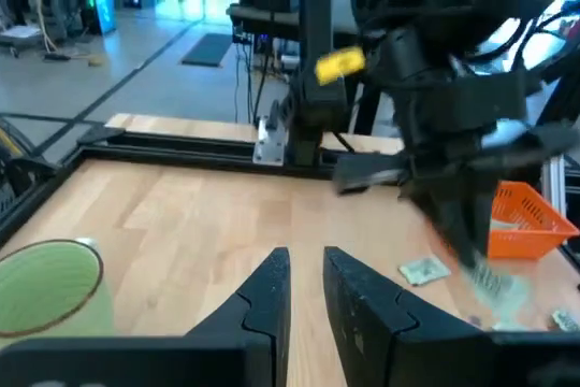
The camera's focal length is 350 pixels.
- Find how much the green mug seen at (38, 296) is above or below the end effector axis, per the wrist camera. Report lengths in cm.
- down: 12.1 cm
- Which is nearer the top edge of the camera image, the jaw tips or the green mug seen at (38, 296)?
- the jaw tips
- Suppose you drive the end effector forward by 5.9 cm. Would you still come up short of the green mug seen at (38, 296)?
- yep
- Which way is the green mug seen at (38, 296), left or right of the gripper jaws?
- left
